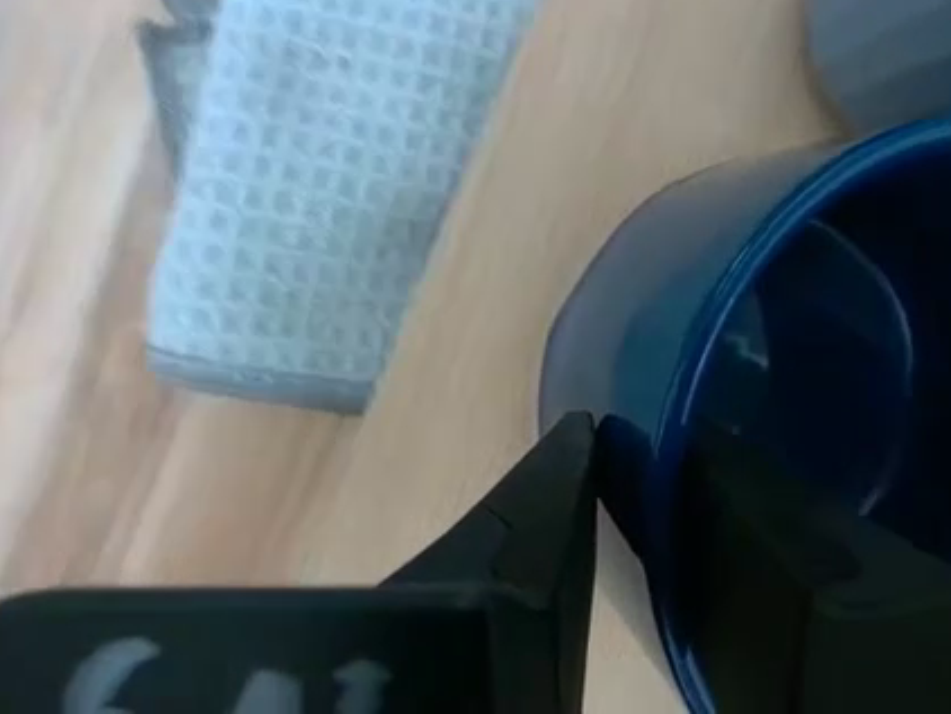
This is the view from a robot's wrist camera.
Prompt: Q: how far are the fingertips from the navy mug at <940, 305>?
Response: around 8.6 cm

